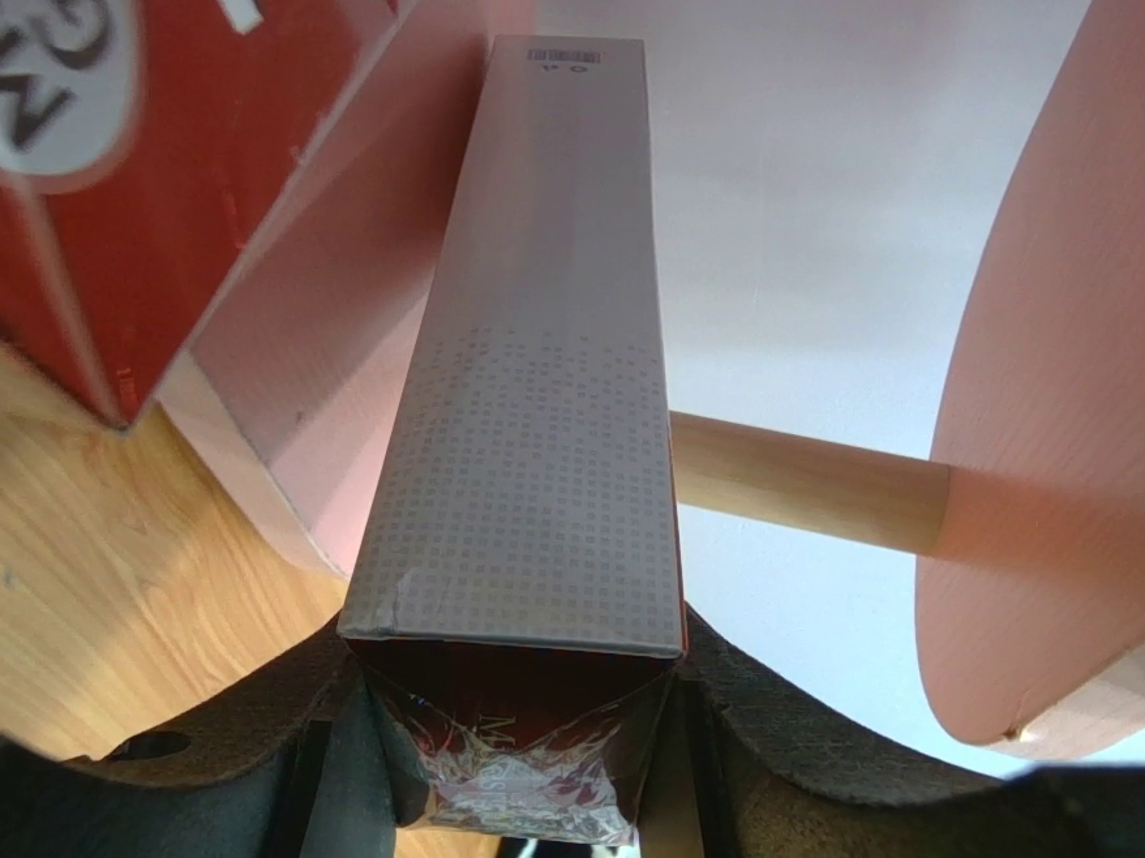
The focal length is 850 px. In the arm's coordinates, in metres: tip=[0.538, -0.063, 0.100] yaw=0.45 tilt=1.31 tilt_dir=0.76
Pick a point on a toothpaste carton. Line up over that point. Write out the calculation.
Toothpaste carton: at (541, 390)
Going straight down, the gripper lands at: (520, 585)
Gap right in the image: about -0.002 m
Gap up in the image: about 0.040 m
Image right, in the arm's axes = (cos(yaw), sin(yaw)) = (cos(0.45), sin(0.45)) = (0.900, 0.435)
Image up, in the arm's axes = (-sin(yaw), cos(yaw)) = (-0.435, 0.900)
Move = gap right * image right + gap up * image up = -0.002 * (0.900, 0.435) + 0.040 * (-0.435, 0.900) = (-0.019, 0.035) m
New position = tip + move = (0.538, -0.063) + (-0.019, 0.035) = (0.519, -0.028) m
Distance to move = sqrt((-0.019)^2 + 0.035^2) = 0.040 m
Already lined up (within 0.02 m)? 0.040 >= 0.02, so no
